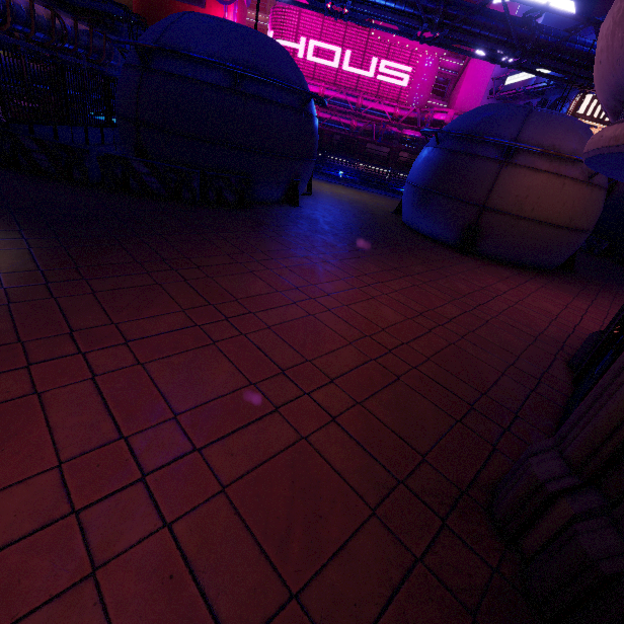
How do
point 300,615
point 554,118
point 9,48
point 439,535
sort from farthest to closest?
point 554,118
point 9,48
point 439,535
point 300,615

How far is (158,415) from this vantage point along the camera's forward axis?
308 cm

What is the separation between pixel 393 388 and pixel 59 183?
32.6 ft

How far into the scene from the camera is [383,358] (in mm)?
4745

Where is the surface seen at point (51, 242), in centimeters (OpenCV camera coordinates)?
(-450, -120, 565)

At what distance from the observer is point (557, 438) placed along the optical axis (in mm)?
2705

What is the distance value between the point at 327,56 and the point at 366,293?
46167 mm

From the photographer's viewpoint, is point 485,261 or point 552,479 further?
point 485,261

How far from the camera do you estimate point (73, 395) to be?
307 cm

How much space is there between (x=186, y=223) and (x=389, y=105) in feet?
144

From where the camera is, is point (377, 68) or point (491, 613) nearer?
point (491, 613)

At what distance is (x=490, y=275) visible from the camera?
10148 millimetres

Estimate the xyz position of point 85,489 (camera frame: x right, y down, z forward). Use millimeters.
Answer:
(-1654, 1299, 2399)

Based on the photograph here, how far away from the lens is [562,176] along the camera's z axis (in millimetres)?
10555

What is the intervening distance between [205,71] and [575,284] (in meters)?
14.3

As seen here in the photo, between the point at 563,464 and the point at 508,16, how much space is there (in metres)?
21.9

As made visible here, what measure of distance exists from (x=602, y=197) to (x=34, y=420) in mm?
16161

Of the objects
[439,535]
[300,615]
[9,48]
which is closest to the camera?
[300,615]

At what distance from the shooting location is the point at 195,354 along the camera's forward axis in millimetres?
3942

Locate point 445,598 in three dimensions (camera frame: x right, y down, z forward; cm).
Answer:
(94, 201, 228)

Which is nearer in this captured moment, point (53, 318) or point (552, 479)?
point (552, 479)

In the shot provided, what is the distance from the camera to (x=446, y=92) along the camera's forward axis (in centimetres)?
4334

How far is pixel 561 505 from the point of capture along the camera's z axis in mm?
2386
